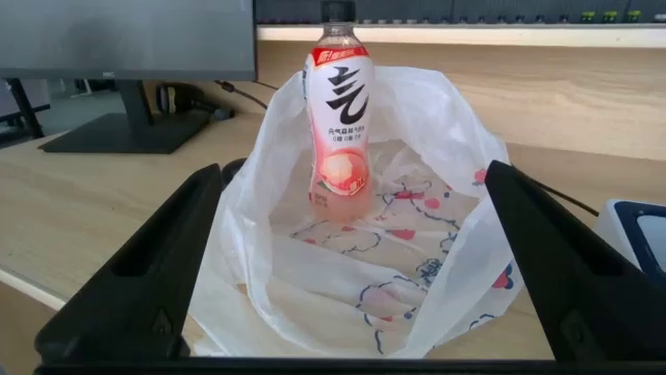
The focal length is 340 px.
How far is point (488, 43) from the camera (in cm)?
41.2
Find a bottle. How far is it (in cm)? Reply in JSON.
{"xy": [338, 72], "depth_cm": 27.9}
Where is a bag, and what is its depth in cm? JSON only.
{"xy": [370, 288], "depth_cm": 27.2}
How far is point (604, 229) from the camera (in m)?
0.26
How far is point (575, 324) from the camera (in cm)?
7.5
